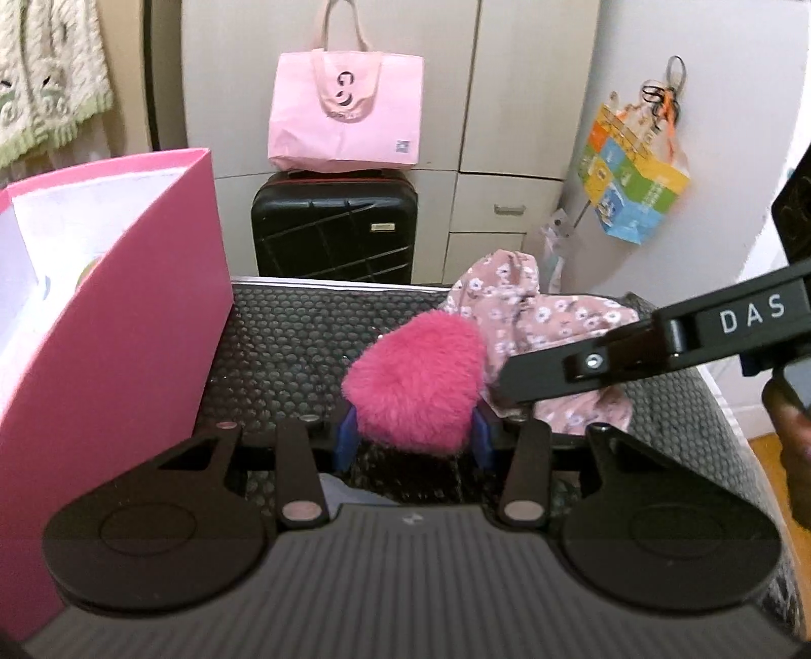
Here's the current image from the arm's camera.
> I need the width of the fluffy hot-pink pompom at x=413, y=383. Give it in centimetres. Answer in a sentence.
In reality, the fluffy hot-pink pompom at x=413, y=383 is 5.1 centimetres wide.
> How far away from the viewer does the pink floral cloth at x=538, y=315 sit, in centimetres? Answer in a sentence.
The estimated depth of the pink floral cloth at x=538, y=315 from the camera is 14.4 centimetres.
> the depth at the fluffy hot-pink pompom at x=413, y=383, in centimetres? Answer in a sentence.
The distance from the camera to the fluffy hot-pink pompom at x=413, y=383 is 13.4 centimetres.
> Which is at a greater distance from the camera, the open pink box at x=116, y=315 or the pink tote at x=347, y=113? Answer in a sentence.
Seen from the camera, of the open pink box at x=116, y=315 and the pink tote at x=347, y=113 the further one is the pink tote.
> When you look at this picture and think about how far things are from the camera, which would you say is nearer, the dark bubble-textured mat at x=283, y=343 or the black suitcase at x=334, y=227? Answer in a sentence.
Of the two, the dark bubble-textured mat at x=283, y=343 and the black suitcase at x=334, y=227, the one nearest the camera is the dark bubble-textured mat.
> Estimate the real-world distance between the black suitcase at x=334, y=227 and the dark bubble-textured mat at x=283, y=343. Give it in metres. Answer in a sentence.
The distance of the black suitcase at x=334, y=227 from the dark bubble-textured mat at x=283, y=343 is about 0.554 metres.
